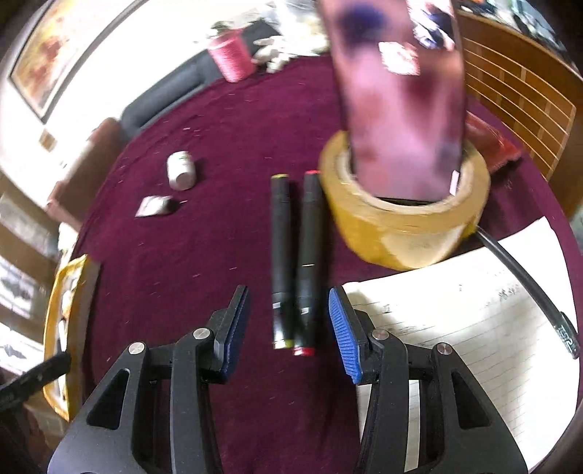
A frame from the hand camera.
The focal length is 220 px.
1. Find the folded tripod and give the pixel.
I can't answer that: there isn't a folded tripod in the photo.
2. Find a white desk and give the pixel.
This image doesn't seem to have a white desk in it.
